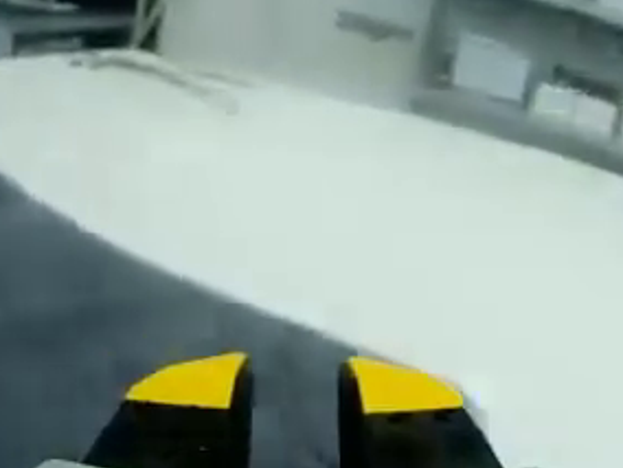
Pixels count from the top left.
The z-distance from the camera to the spot at (529, 34) is 87.4 inches.
The distance between the lens and the spot at (44, 357) is 7.5 inches.
The spot at (413, 253) has a depth from the camera of 15.3 inches.
From the look of it, the spot at (222, 16) is 101.3 inches from the camera.
